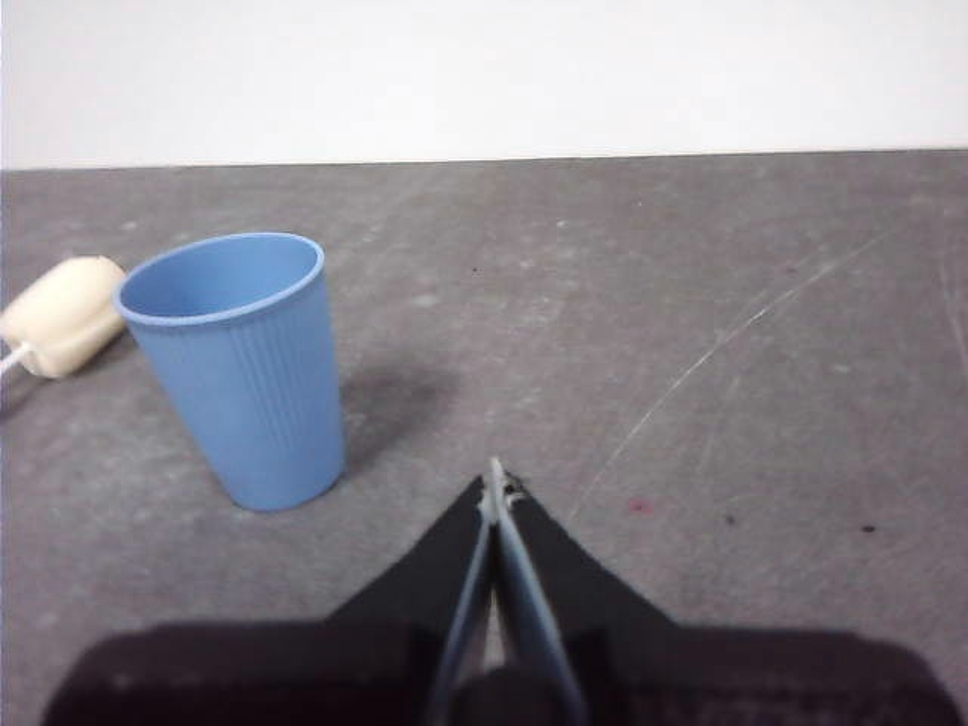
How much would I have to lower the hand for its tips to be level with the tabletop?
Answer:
0.126 m
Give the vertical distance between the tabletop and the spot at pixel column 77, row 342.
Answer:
0.022 m
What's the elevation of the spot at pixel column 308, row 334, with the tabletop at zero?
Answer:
0.085 m
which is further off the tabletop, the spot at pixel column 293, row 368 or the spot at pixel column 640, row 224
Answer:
the spot at pixel column 293, row 368
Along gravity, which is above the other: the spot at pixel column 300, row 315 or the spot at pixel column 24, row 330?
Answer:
the spot at pixel column 300, row 315
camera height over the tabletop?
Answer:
0.220 m
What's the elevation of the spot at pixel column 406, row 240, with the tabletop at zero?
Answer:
0.000 m
